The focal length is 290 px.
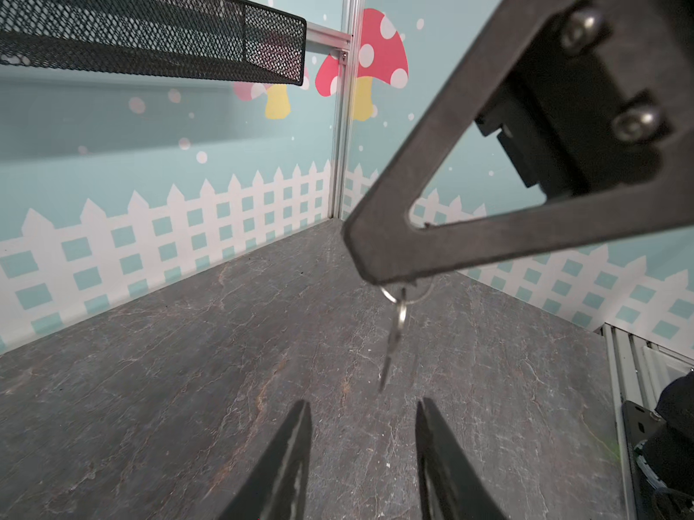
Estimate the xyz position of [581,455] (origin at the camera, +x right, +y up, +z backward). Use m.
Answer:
(0.301, -0.234, -0.363)

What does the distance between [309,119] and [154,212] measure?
16.11 inches

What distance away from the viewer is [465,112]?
0.061 metres

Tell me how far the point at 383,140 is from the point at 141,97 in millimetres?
519

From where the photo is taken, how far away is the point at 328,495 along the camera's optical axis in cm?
30.9

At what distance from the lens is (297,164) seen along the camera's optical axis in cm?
75.7

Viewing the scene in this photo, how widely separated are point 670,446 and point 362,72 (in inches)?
33.14

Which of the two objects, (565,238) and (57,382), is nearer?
(565,238)

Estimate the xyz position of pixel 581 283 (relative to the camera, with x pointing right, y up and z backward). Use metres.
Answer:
(0.499, -0.046, -0.593)

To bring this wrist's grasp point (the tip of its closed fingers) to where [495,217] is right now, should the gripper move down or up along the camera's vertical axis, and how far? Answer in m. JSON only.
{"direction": "up", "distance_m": 0.057}

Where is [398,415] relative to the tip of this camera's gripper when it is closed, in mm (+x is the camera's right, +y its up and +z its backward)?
(65, -143, -291)

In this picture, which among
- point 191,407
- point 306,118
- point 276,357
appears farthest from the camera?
point 306,118

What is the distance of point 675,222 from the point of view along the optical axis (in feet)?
0.174

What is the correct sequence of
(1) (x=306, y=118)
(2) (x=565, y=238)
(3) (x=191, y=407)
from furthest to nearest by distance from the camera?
(1) (x=306, y=118), (3) (x=191, y=407), (2) (x=565, y=238)

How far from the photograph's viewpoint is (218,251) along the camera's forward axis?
665mm

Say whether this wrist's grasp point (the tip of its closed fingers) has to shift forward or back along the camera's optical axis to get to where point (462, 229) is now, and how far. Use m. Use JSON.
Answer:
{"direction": "back", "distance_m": 0.032}

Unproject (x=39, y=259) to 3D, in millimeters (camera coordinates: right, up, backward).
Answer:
(-437, 2, -439)

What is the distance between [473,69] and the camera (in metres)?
0.060

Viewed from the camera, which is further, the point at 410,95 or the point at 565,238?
the point at 410,95

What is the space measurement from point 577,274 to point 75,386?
2.814 ft

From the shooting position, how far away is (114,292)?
53.0 centimetres

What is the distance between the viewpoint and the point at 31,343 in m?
0.425

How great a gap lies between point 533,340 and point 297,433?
1.923 feet

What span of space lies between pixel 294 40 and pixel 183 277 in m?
0.467

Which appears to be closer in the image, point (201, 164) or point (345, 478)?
point (345, 478)

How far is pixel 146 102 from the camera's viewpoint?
1.536 feet

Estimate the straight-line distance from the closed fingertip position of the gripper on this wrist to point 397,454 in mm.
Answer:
307
